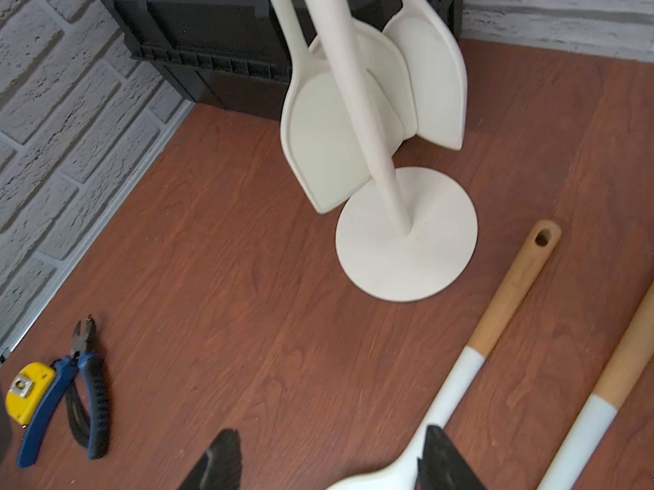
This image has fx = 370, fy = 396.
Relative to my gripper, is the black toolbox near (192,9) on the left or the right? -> left
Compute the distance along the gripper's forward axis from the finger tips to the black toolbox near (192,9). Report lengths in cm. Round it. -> 38
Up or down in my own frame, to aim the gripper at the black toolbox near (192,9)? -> up
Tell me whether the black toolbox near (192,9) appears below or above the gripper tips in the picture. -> above
